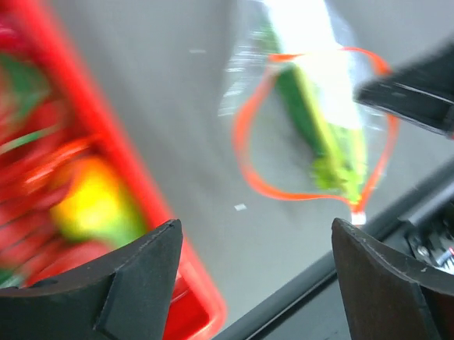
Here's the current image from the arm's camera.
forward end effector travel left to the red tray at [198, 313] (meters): 0.012
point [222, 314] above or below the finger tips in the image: below
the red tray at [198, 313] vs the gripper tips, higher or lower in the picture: lower
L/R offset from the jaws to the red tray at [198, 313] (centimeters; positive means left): 5.4
